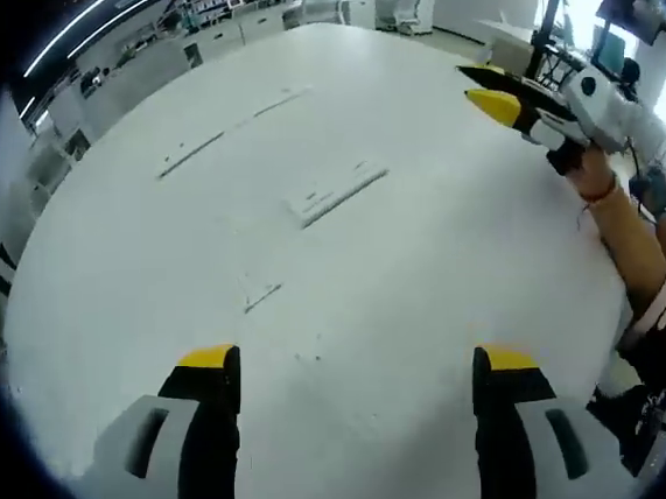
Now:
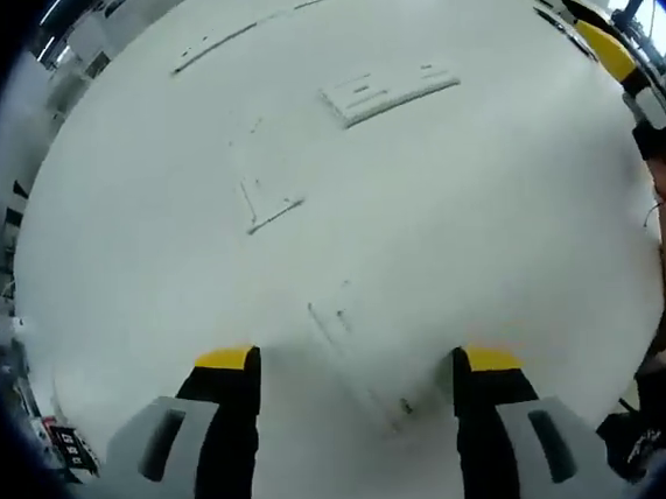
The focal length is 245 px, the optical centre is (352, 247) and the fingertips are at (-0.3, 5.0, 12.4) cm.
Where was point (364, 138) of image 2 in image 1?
[321, 233]
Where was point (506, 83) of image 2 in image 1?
[428, 159]
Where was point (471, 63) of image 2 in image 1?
[395, 151]
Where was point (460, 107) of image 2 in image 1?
[392, 192]
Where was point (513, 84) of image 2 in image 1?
[434, 158]
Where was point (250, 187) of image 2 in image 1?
[240, 276]
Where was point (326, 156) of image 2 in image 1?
[293, 252]
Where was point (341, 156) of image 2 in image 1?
[304, 251]
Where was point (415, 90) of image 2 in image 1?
[353, 187]
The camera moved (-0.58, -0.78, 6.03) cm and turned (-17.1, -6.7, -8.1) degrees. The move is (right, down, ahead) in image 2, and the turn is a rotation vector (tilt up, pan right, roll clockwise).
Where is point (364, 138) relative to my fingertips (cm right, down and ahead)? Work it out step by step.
Same point in image 1: (321, 233)
Lens distortion: too large to triangulate
Depth ≈ 15.1 cm
Right of the camera ≈ 0.8 cm
Down from the camera ≈ -7.2 cm
From the fingertips = (right, down, depth) − fingertips = (0.8, -7.2, 15.1) − (-0.3, 5.0, 12.4) = (1.1, -12.2, 2.7) cm
Between the fingers? no
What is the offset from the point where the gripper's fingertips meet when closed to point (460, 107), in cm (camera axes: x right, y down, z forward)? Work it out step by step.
Same point in image 1: (392, 192)
Lens distortion: too large to triangulate
Depth ≈ 15.0 cm
Right of the camera ≈ 8.1 cm
Down from the camera ≈ -10.5 cm
From the fingertips = (right, down, depth) − fingertips = (8.1, -10.5, 15.0) − (-0.3, 5.0, 12.4) = (8.4, -15.5, 2.6) cm
Between the fingers? no
